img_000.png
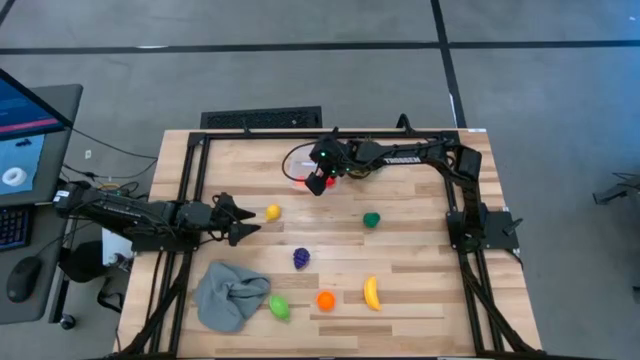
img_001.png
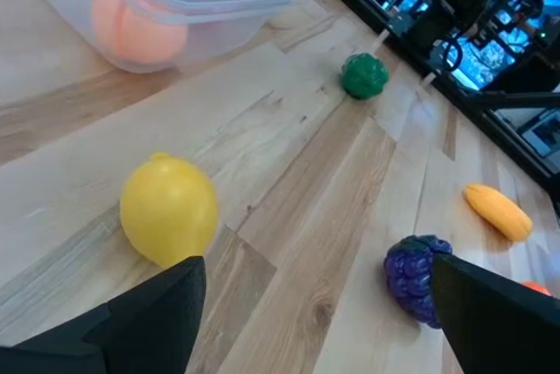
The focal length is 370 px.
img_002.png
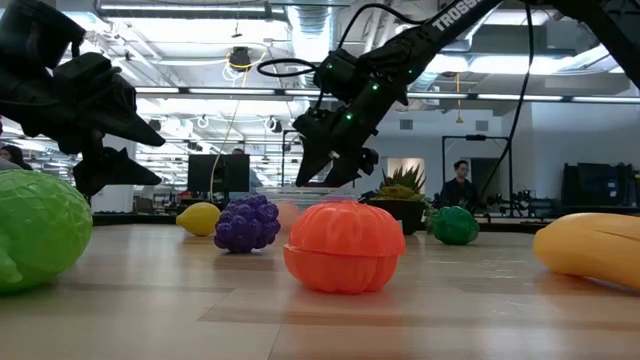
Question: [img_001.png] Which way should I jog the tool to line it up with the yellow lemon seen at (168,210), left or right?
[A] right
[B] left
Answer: [B] left

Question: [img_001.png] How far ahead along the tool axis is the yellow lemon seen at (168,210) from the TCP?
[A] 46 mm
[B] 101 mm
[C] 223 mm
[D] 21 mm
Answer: [A] 46 mm

